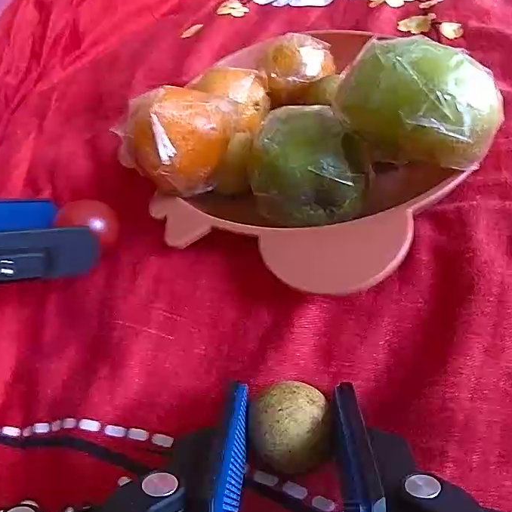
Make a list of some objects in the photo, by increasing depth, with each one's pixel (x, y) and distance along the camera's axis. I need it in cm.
- green wrapped fruit: [414, 99]; 11.8 cm
- green wrapped fruit: [306, 167]; 14.5 cm
- orange wrapped fruit: [177, 137]; 15.5 cm
- orange wrapped fruit: [247, 87]; 19.0 cm
- orange wrapped fruit: [290, 63]; 19.4 cm

